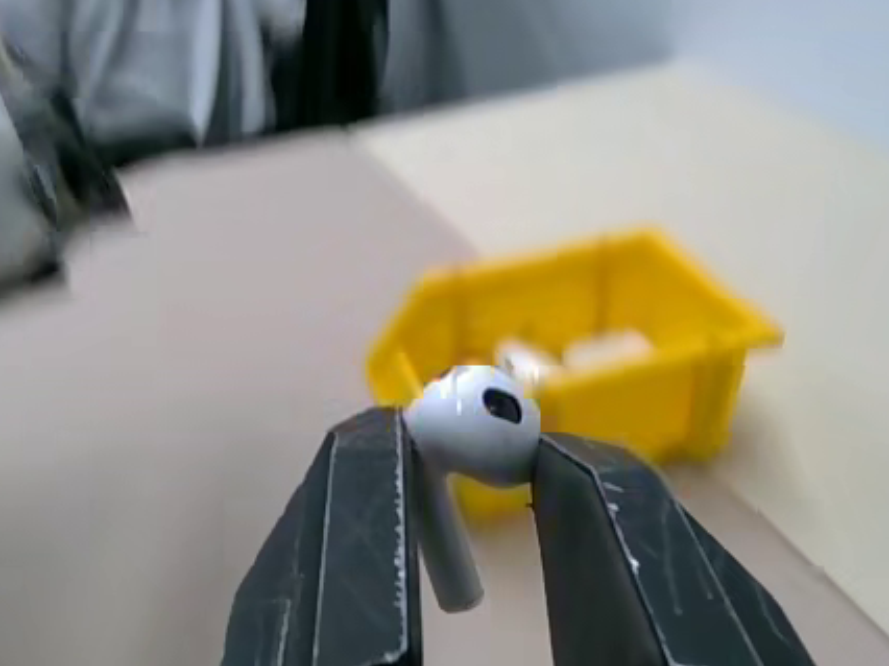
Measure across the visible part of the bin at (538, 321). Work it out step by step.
Actual size ≈ 16.2 cm
Opposite edges: (410, 294), (746, 365)
Size in the image = √((746 - 410)² + (365 - 294)²) = 343 px
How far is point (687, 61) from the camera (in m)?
0.858
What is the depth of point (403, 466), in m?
0.078
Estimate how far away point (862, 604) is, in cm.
33.5
